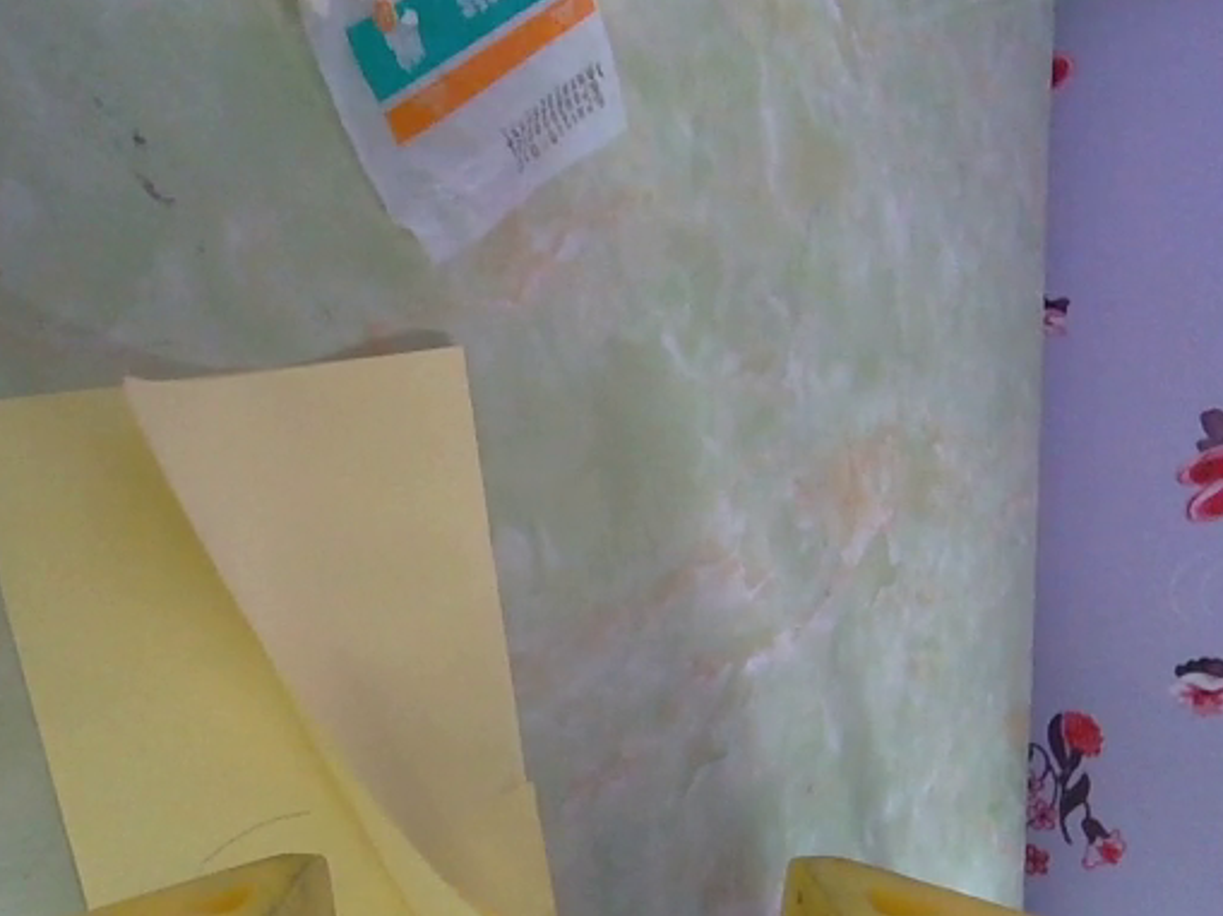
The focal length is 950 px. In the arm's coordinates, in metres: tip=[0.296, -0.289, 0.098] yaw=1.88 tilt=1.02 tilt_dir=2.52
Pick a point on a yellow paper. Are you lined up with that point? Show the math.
Yellow paper: at (191, 768)
Going straight down, the gripper lands at: (132, 745)
Offset right in the picture ≈ 0.011 m
Offset up in the picture ≈ -0.006 m
Picture right, in the arm's axes = (cos(yaw), sin(yaw)) = (cos(1.88), sin(1.88)) = (-0.304, 0.953)
Picture up, in the arm's axes = (-sin(yaw), cos(yaw)) = (-0.953, -0.304)
Move = offset right · picture right + offset up · picture up = 0.011 · (-0.304, 0.953) + (-0.006) · (-0.953, -0.304) = (0.002, 0.012) m
Target = tip + move = (0.296, -0.289) + (0.002, 0.012) = (0.298, -0.277) m
Distance to move = √(0.002² + 0.012²) = 0.012 m
Lined up (within 0.02 m)? 0.012 < 0.02, so yes
